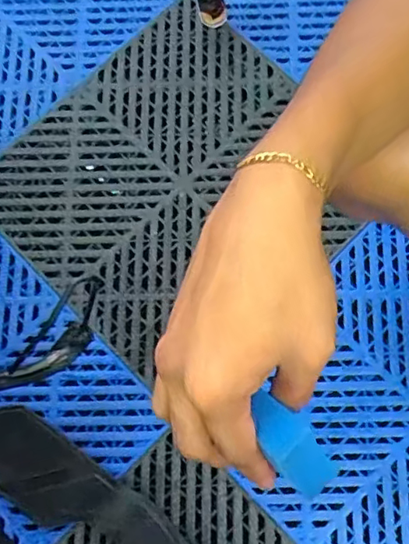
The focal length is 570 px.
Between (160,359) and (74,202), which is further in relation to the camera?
(74,202)

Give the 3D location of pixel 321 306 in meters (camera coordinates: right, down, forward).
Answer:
(0.052, 0.015, 0.247)

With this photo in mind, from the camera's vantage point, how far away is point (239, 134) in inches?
28.36

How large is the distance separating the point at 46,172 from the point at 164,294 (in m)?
0.223

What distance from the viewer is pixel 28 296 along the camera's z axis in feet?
2.328

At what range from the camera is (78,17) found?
0.790 m

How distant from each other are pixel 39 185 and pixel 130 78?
0.598 feet

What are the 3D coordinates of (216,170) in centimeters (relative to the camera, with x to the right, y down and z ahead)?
(1.6, -12.7, 70.9)

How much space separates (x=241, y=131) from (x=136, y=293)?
0.242 meters

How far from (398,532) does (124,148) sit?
1.813ft

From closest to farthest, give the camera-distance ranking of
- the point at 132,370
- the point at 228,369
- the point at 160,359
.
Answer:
the point at 228,369 < the point at 160,359 < the point at 132,370

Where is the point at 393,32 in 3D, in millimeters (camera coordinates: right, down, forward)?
(97, -123, 280)

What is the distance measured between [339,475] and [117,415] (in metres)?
0.258

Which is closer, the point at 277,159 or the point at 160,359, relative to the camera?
the point at 277,159

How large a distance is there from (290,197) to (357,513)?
478 millimetres

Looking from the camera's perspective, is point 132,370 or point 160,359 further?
point 132,370

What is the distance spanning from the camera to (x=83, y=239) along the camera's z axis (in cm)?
71.5

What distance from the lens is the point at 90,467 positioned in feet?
2.118

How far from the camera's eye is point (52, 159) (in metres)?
0.746

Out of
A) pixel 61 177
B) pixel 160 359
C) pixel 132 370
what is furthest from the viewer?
pixel 61 177

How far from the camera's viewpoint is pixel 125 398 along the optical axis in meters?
0.663

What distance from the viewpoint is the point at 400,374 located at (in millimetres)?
625

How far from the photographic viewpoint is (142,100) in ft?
2.446
